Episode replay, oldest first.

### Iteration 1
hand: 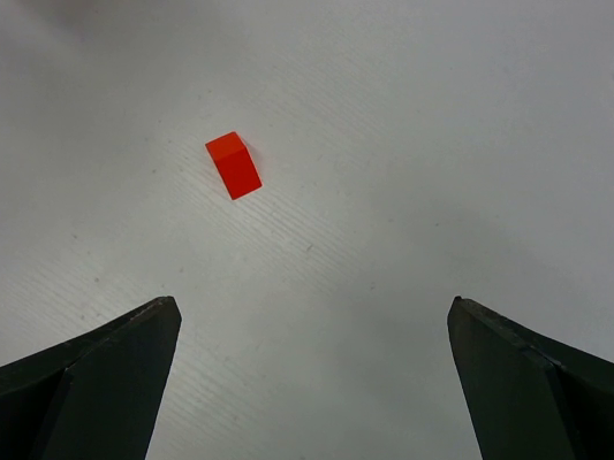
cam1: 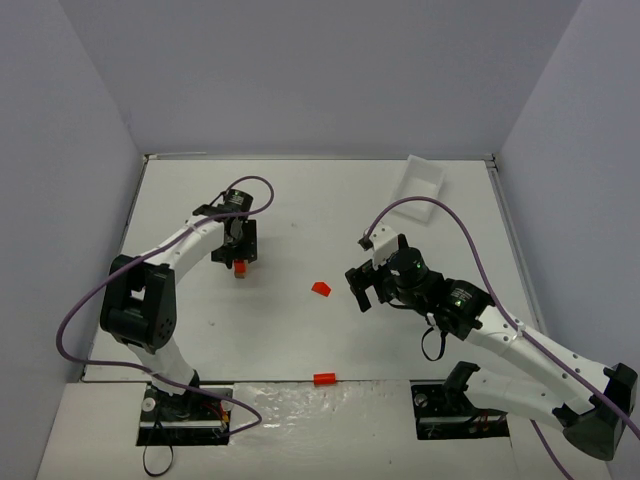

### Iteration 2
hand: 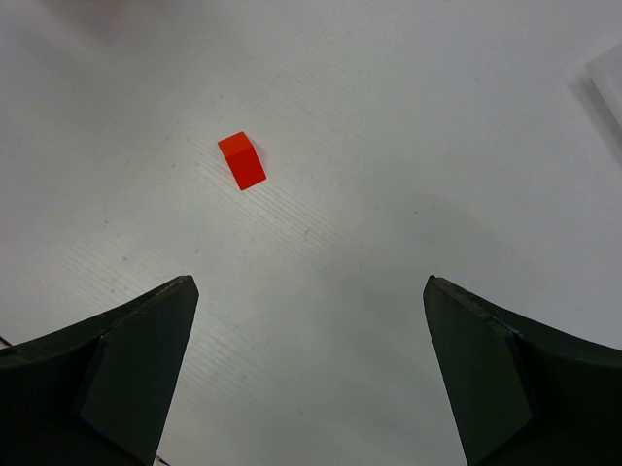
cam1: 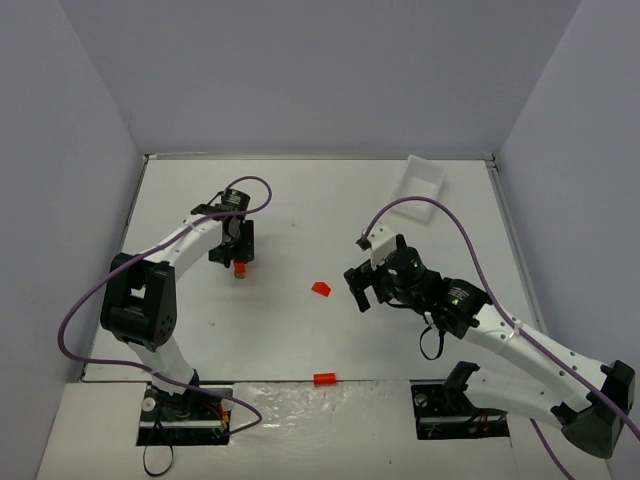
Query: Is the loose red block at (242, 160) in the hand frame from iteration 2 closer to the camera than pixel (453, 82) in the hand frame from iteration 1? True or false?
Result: true
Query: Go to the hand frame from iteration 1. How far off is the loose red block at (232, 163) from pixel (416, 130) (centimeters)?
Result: 14.4 centimetres
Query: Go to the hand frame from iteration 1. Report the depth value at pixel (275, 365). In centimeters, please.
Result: 31.8 centimetres
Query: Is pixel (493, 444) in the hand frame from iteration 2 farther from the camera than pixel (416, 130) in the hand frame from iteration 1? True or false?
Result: false
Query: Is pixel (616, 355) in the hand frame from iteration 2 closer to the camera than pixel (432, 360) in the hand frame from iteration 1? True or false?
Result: true
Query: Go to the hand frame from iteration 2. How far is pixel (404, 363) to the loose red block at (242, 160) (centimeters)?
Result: 21.6 centimetres
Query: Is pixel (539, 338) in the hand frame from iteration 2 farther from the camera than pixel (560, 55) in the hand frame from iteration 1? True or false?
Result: false
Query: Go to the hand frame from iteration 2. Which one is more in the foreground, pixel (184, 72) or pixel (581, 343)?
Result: pixel (581, 343)
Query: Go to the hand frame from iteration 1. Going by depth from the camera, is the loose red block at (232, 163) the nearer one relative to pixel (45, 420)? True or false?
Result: false
